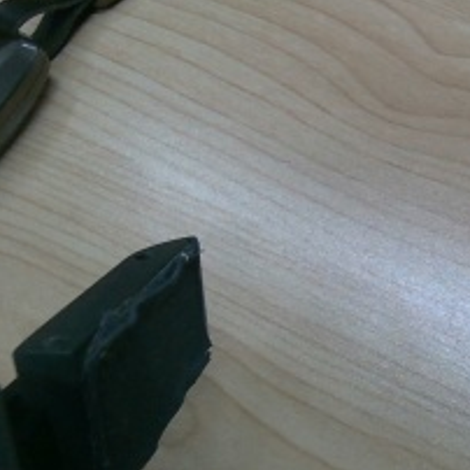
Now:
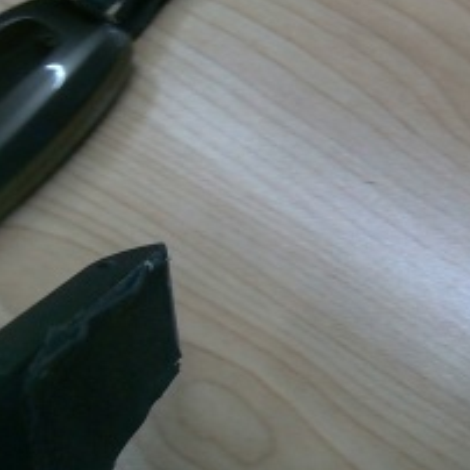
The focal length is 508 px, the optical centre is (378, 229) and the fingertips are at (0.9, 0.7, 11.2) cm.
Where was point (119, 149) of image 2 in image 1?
[38, 158]
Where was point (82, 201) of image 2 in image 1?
[1, 209]
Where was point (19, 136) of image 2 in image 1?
out of view
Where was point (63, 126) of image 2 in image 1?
out of view
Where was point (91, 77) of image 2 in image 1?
[3, 89]
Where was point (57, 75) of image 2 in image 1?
out of view
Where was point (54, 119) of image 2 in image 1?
out of view
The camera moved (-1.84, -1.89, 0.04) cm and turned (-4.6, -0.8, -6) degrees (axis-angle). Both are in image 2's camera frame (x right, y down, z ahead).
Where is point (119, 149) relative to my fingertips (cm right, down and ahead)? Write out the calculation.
Match in image 1: (38, 158)
Lens distortion: small
Corrected for the turn = (38, 158) rotated by (4.6, 0.8, 6) degrees = (54, 81)
Shift in y = 81 − 149 = -68 px
Pixels from centre = 81 − 229 = -148 px
Depth = (focal length × move down − pixels from centre × move ahead) ÷ shift = (508 × (-1.89) − (-148) × 0.04) ÷ (-68) = (-960.12 − (-5.92)) ÷ (-68) = -954.2 ÷ (-68) = 14.0 cm
Right of the camera = (x − centre x) × depth ÷ focal length = (119 − 378) × 14.0 ÷ 508 = -7.1 cm
Down from the camera = (y − centre y) × depth ÷ focal length = (149 − 229) × 14.0 ÷ 508 = -2.2 cm
From the fingertips = (right, down, depth) − fingertips = (-7.1, -2.2, 14.0) − (0.9, 0.7, 11.2) = (-8.0, -2.9, 2.8) cm
Is that point where the fingertips would close? no
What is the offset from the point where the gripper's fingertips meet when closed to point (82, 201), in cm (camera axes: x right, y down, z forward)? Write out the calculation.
Match in image 1: (1, 209)
Lens distortion: small
Corrected for the turn = (1, 209) rotated by (4.6, 0.8, 6) degrees = (15, 129)
Shift in y = 129 − 201 = -72 px
Pixels from centre = 129 − 229 = -100 px
Depth = (focal length × move down − pixels from centre × move ahead) ÷ shift = (508 × (-1.89) − (-100) × 0.04) ÷ (-72) = (-960.12 − (-4)) ÷ (-72) = -956.12 ÷ (-72) = 13.3 cm
Right of the camera = (x − centre x) × depth ÷ focal length = (82 − 378) × 13.3 ÷ 508 = -7.7 cm
Down from the camera = (y − centre y) × depth ÷ focal length = (201 − 229) × 13.3 ÷ 508 = -0.7 cm
From the fingertips = (right, down, depth) − fingertips = (-7.7, -0.7, 13.3) − (0.9, 0.7, 11.2) = (-8.6, -1.4, 2.1) cm
Is that point where the fingertips would close? no
